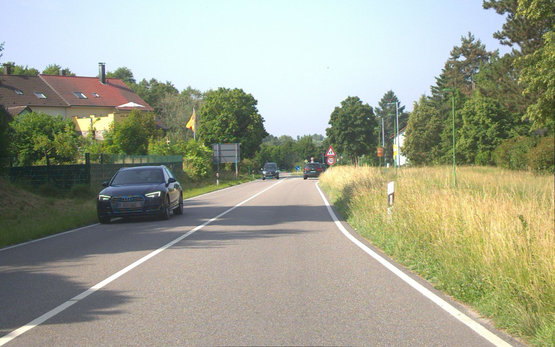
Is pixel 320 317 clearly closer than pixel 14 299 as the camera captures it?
Yes

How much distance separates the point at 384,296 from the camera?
10898mm

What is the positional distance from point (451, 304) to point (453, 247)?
137 cm

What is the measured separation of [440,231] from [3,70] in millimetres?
24988

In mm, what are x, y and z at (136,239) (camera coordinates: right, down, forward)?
(-2702, 1341, 19263)

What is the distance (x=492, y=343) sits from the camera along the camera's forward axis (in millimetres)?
8184

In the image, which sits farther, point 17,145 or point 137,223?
point 17,145

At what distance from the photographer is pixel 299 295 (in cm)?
1098

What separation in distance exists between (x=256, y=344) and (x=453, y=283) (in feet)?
12.9

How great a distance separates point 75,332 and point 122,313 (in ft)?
3.52

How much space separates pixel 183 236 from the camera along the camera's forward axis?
1945 cm

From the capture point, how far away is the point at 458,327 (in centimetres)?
895

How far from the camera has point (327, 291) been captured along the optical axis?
11.3 meters

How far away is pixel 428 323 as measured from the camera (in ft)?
30.1

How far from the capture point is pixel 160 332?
28.2 feet

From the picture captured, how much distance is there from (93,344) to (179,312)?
5.58 ft

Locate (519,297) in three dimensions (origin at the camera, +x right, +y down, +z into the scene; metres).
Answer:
(2.27, 1.18, 9.22)

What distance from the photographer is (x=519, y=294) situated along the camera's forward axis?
9.34 m

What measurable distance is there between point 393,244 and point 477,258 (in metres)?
5.14

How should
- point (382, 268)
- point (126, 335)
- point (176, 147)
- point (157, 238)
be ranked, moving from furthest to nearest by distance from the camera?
point (176, 147)
point (157, 238)
point (382, 268)
point (126, 335)

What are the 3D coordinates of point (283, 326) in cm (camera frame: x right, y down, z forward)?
(7, 141, 899)

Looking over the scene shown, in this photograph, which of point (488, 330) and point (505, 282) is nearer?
point (488, 330)

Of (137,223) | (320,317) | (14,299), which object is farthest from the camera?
(137,223)
